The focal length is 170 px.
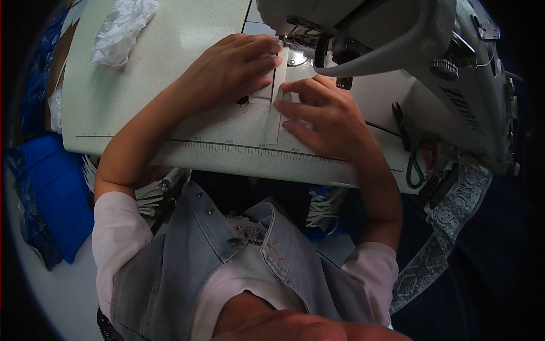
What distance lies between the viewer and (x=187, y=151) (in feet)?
0.824

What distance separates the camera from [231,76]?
6.13 inches

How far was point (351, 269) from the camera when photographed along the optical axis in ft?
0.748

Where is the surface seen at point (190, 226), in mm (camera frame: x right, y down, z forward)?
(-142, 96, 270)

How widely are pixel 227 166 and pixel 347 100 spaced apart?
0.650 ft

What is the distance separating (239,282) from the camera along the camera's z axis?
0.208 metres

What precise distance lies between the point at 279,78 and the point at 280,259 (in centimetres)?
22.8

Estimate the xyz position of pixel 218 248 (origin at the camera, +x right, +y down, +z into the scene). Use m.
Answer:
(-0.074, 0.108, 0.220)

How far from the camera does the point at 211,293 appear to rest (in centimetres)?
16.7

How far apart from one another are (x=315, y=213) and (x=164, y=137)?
79.6 centimetres

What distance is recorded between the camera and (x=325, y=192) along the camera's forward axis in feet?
2.563

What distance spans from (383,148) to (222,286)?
0.346m

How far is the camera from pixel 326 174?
0.283 metres

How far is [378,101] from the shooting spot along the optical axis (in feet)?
0.777

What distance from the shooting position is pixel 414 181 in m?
0.303

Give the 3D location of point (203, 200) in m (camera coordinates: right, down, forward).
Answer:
(-0.144, 0.062, 0.345)
